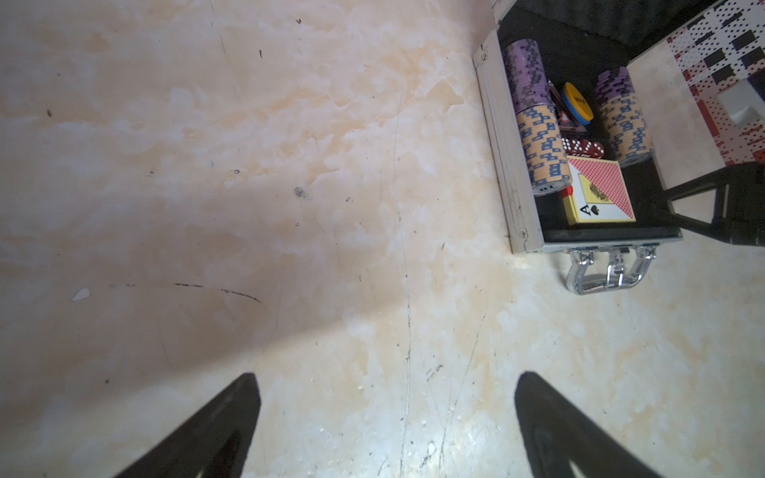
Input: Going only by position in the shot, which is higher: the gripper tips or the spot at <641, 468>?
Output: the gripper tips
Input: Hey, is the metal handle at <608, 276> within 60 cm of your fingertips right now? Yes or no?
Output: yes
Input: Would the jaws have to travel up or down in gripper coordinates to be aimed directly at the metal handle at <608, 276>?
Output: down
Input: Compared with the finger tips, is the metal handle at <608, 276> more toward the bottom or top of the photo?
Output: top
